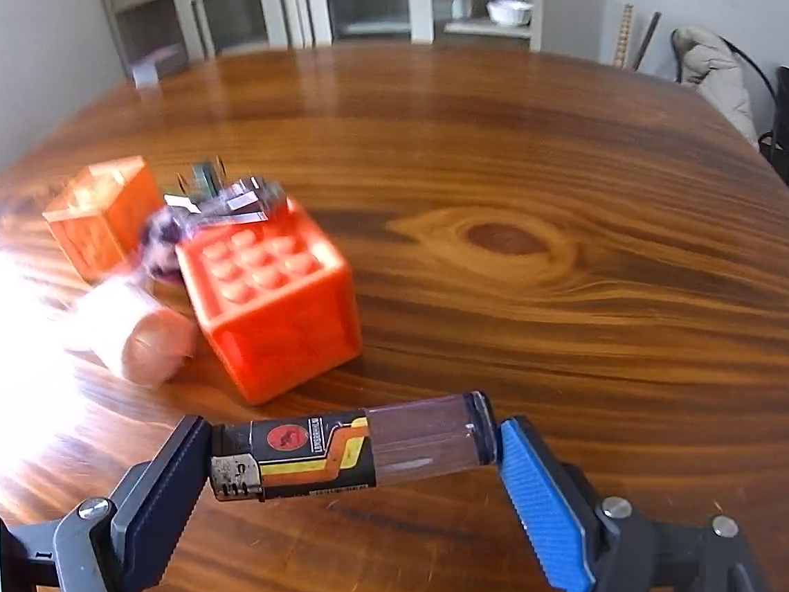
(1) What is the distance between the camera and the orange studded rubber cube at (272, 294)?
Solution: 0.143 m
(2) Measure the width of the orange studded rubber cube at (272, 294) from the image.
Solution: 0.053 m
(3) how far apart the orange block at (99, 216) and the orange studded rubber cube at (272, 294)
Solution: 0.134 m
